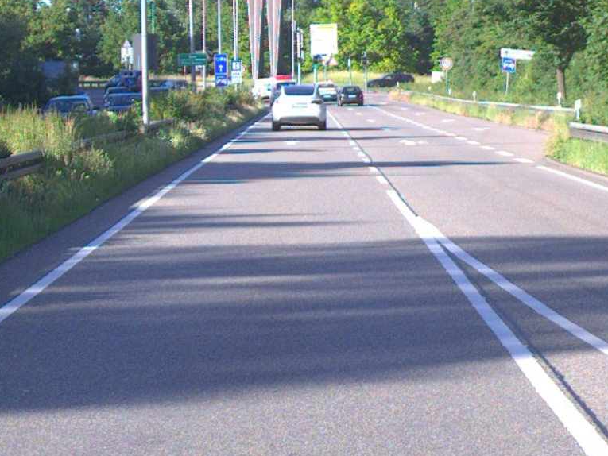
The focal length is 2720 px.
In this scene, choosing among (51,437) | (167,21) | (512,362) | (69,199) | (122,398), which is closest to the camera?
(51,437)

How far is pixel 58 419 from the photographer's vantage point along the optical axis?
43.0 ft

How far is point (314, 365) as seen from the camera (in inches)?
618

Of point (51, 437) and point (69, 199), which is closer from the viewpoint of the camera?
point (51, 437)

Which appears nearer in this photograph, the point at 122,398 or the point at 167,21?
the point at 122,398

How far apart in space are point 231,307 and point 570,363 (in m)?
4.12

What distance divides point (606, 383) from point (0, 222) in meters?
12.7

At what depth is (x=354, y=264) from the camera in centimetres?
2438

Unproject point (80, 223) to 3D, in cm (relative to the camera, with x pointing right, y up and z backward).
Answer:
(-252, 5, -3076)

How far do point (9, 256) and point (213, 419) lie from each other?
1122 cm

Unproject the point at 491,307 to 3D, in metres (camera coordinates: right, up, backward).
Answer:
(1.37, -0.57, -19.99)

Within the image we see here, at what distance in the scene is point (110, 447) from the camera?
39.6 ft

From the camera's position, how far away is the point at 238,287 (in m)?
21.9

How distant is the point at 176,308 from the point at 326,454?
25.2ft

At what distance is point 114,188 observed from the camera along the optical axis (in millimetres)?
37247

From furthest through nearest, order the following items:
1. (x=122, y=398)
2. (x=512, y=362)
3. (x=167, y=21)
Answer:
(x=167, y=21), (x=512, y=362), (x=122, y=398)

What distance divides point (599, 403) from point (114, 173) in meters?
25.1

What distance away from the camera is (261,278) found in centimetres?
2273

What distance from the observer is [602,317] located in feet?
62.5

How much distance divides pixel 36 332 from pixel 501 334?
3.03 metres

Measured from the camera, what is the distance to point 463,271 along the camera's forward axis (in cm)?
2389

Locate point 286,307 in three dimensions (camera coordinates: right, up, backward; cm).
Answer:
(-13, -57, -1958)

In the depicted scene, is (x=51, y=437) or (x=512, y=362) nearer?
(x=51, y=437)
